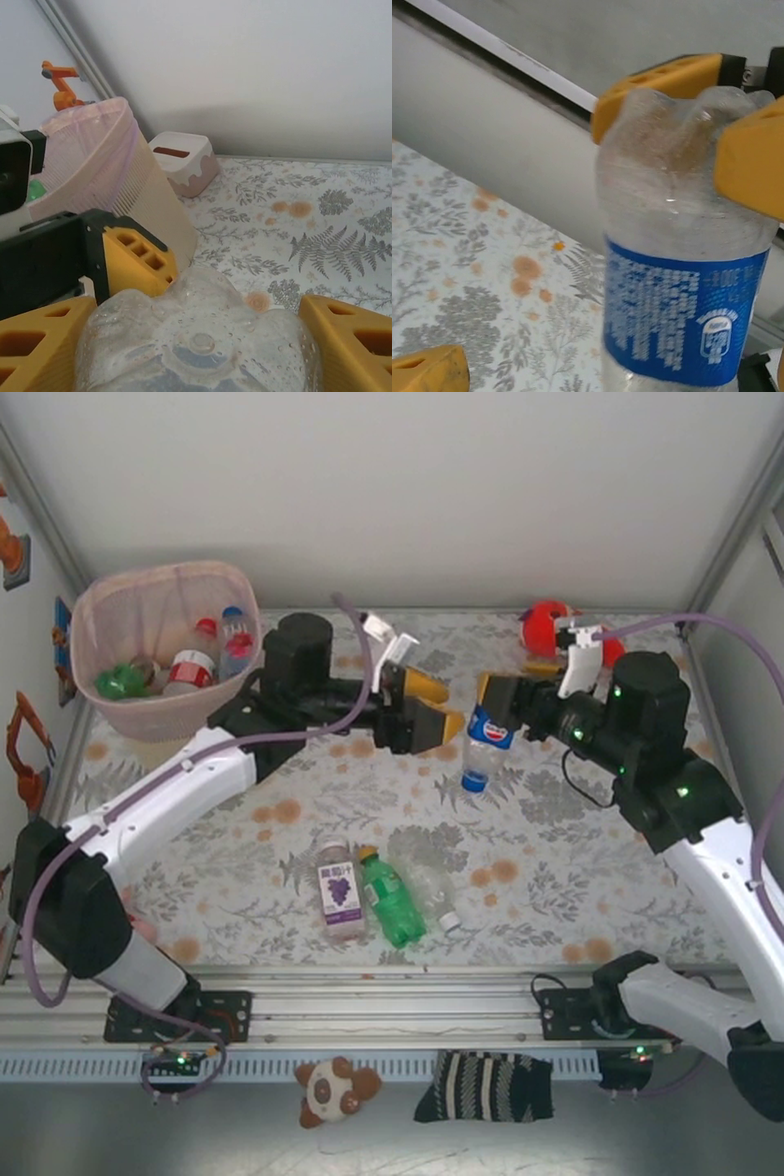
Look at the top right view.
Input: How far is the blue label @ <681, 313> displaced sideways from the gripper fingers? Use centimetres.
Output: 1.7 cm right
Input: How far ahead, along the approach direction, is the blue label @ <681, 313> from the gripper fingers? Use centimetres.
Output: About 1.8 cm
